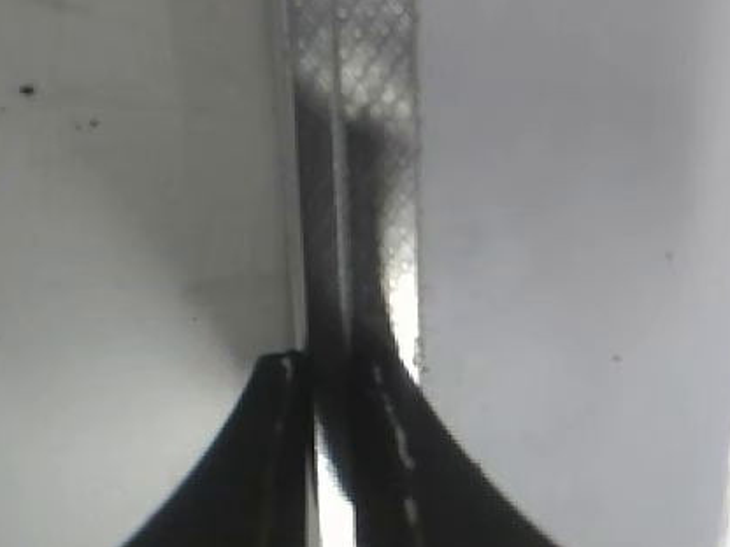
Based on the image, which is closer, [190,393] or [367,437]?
[367,437]

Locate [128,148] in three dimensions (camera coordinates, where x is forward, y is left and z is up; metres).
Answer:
(0.106, 0.030, 0.016)

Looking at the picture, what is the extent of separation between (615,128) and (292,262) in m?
0.047

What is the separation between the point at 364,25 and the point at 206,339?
0.049m

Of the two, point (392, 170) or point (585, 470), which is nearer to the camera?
point (392, 170)

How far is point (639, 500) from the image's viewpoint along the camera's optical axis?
139mm

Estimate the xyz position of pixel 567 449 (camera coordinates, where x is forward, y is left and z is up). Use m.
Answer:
(0.131, -0.029, -0.025)

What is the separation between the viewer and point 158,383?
0.122 metres

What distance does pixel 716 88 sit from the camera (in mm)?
117

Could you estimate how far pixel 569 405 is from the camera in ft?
0.415

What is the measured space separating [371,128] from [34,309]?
5.1cm

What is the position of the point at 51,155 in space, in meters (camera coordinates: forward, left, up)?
(0.105, 0.039, 0.015)

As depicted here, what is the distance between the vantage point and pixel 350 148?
0.103 m

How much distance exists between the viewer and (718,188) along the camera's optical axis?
123 millimetres

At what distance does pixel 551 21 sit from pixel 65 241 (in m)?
0.069

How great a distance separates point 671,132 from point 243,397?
66 millimetres

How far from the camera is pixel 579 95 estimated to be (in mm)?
115

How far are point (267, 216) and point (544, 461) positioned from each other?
0.057 meters

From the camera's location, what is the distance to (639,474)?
13.6 centimetres

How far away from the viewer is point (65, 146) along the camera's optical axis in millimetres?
105
